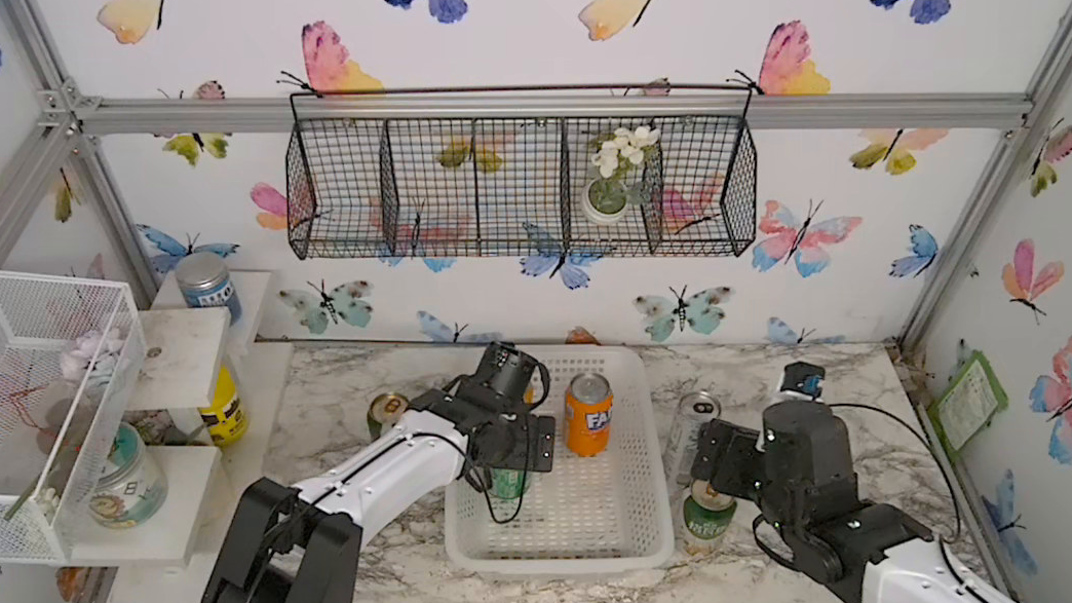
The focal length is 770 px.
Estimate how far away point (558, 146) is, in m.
0.95
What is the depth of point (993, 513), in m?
1.08
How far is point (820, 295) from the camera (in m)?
1.18
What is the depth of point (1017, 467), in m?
1.04
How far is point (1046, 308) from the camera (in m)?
0.97
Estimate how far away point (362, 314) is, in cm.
122.5
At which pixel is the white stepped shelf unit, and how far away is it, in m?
(242, 343), 1.021 m
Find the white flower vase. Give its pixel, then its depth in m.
(622, 160), 0.909 m
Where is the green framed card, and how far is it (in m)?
(975, 394), 1.103 m
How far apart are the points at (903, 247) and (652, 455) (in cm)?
51.7
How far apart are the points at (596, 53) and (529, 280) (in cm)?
34.6
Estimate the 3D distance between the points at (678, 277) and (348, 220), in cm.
48.8
